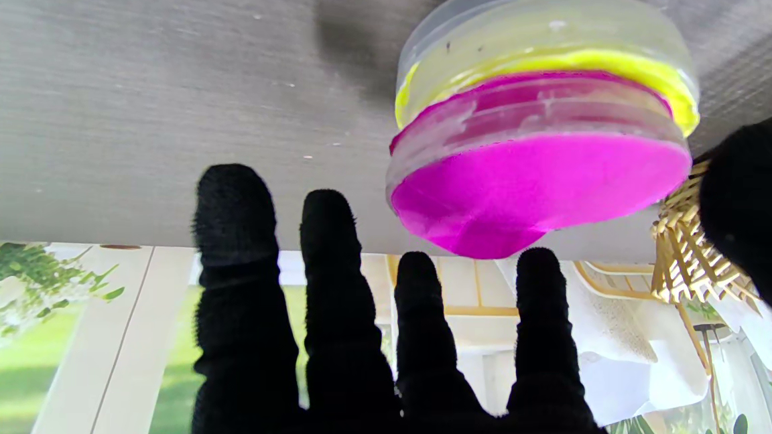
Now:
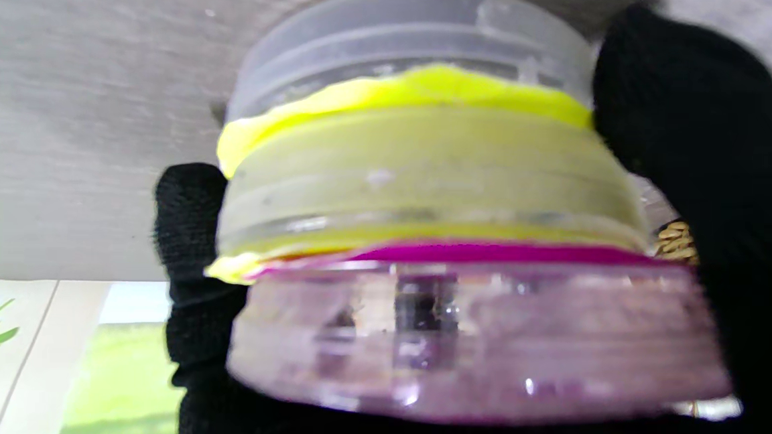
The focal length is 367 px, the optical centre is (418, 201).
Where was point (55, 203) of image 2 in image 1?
[215, 155]
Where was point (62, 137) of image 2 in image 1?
[259, 95]
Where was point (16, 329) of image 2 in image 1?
[122, 288]
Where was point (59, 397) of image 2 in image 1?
[160, 343]
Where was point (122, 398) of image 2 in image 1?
hidden
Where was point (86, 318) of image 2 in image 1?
[177, 280]
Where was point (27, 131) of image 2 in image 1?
[240, 91]
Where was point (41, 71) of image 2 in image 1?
[279, 47]
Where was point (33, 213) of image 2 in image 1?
[192, 166]
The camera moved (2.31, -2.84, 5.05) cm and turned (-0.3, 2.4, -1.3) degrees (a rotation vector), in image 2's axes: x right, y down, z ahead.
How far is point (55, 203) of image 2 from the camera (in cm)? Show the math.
Same point in image 1: (215, 155)
Lens distortion: small
Without the rotation = (215, 155) rotated by (0.3, -2.4, 1.3) degrees = (195, 147)
Parallax in x = 195 - 55 = 140 px
Pixels from centre = 195 - 418 = -223 px
Depth = (focal length * move right - pixels from centre * move ahead) / parallax = (367 * 2.31 - (-223) * 5.05) / 140 = (847.77 - (-1126.15)) / 140 = 1973.92 / 140 = 14.1 cm
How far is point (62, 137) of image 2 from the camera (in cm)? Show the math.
Same point in image 1: (259, 95)
Lens distortion: small
Without the rotation = (259, 95) rotated by (0.3, -2.4, 1.3) degrees = (243, 87)
Parallax in x = 243 - 62 = 181 px
Pixels from centre = 243 - 418 = -175 px
Depth = (focal length * move right - pixels from centre * move ahead) / parallax = (367 * 2.31 - (-175) * 5.05) / 181 = (847.77 - (-883.75)) / 181 = 1731.52 / 181 = 9.6 cm
